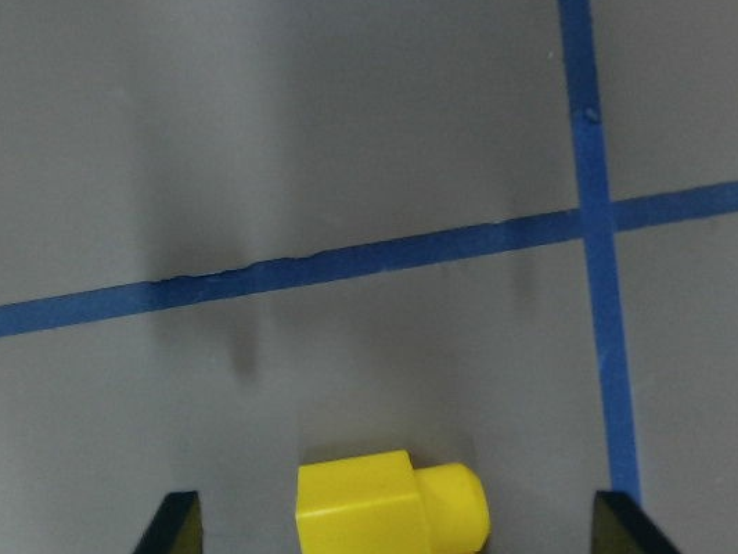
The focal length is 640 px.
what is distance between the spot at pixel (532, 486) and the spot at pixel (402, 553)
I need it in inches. About 2.2 inches apart.
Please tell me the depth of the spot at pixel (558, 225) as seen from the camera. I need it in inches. 8.2 inches or so.
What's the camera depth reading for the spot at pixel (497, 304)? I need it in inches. Looks like 8.3 inches.
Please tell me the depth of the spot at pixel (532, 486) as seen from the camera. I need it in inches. I'd estimate 8.8 inches.
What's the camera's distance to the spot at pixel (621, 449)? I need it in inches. It's roughly 8.7 inches from the lens.
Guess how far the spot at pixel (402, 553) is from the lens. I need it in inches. Its depth is about 7.6 inches.
